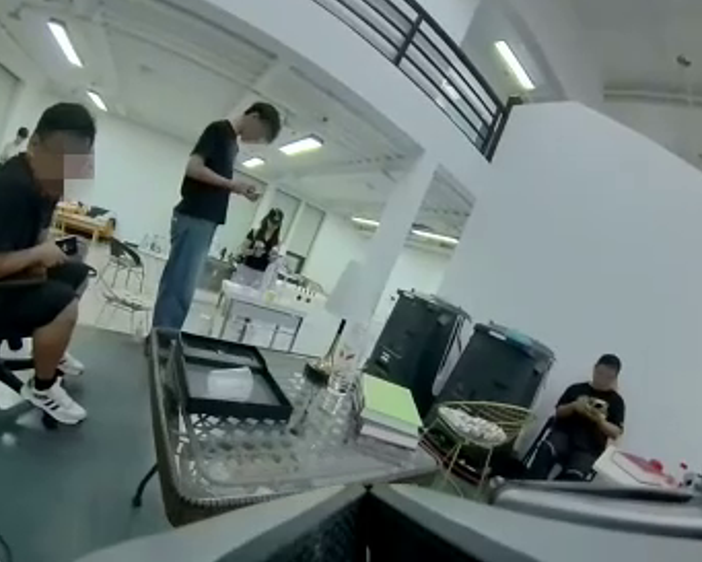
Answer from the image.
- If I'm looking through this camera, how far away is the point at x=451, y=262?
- 334.7 centimetres
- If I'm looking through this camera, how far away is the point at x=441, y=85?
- 298.1 centimetres
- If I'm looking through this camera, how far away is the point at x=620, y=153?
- 231.8 centimetres
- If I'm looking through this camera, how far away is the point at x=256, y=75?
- 297.7 centimetres
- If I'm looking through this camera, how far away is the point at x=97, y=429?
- 100.7 centimetres
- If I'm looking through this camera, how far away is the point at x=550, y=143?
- 290.8 centimetres
